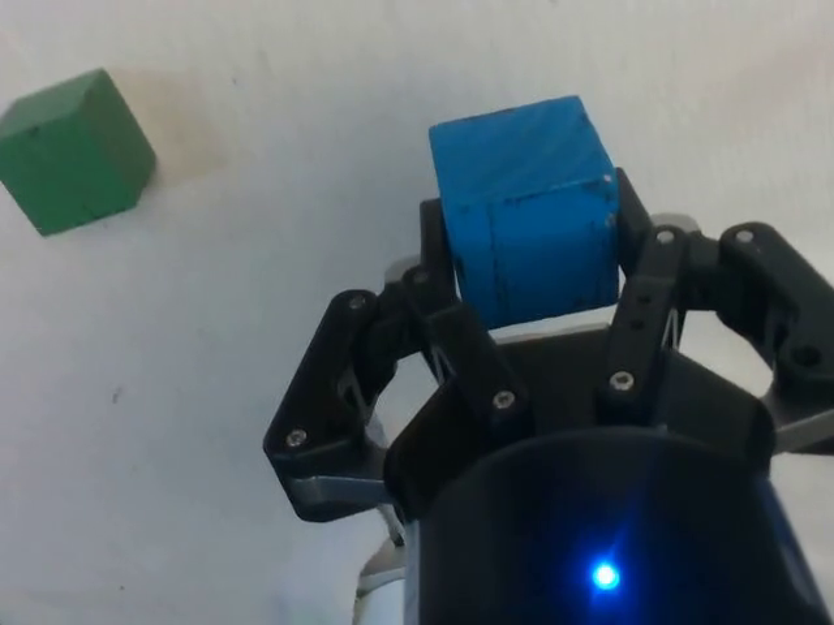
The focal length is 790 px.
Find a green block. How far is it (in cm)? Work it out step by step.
Location: (76, 155)
Edges: (46, 88), (97, 218)
Size in the image = sqrt((97 - 46)**2 + (218 - 88)**2) = 140 px
Physical size ~ 6.6 cm
Depth = focal length * physical size / size in the image = 790 * 6.6 / 140 = 37.2 cm
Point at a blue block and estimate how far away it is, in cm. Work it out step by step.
Location: (523, 233)
Edges: (446, 229), (616, 195)
Size in the image = sqrt((616 - 446)**2 + (229 - 195)**2) = 173 px
Physical size ~ 4.1 cm
Depth = focal length * physical size / size in the image = 790 * 4.1 / 173 = 18.7 cm
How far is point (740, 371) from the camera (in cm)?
51.2
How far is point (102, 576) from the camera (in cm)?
62.0
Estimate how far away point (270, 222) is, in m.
0.43
